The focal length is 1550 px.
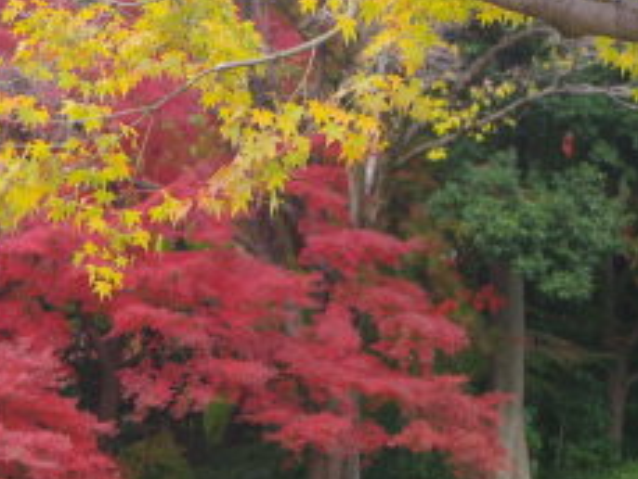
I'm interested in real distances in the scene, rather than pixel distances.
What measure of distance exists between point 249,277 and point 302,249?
2.94 meters

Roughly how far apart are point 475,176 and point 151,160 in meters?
4.16

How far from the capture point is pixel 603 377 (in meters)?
23.8

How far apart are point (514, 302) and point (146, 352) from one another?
549 centimetres

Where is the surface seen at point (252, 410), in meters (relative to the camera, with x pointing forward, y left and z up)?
(15.89, 0.69, -1.77)

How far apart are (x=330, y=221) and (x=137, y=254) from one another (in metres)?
3.18

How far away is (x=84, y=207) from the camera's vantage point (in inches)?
242

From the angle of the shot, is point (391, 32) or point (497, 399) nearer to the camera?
point (391, 32)

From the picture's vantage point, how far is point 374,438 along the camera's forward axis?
1593 cm

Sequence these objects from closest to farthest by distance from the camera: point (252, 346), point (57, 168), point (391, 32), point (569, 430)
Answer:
1. point (57, 168)
2. point (391, 32)
3. point (252, 346)
4. point (569, 430)

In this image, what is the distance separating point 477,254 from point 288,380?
15.2 ft

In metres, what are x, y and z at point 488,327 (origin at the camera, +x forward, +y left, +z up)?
(20.01, -2.18, -1.13)

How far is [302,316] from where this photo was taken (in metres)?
17.2

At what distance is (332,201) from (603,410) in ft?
27.6

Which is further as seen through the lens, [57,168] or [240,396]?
[240,396]

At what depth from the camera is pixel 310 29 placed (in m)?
16.0

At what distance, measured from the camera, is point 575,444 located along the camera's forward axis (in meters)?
22.2

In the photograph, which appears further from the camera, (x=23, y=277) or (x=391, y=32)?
(x=23, y=277)

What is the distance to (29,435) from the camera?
40.4ft

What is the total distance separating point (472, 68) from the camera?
16.0m

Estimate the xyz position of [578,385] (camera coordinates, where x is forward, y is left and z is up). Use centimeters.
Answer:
(2292, -379, -215)

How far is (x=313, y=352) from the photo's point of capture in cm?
1493

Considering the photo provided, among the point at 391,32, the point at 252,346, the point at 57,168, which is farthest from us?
the point at 252,346
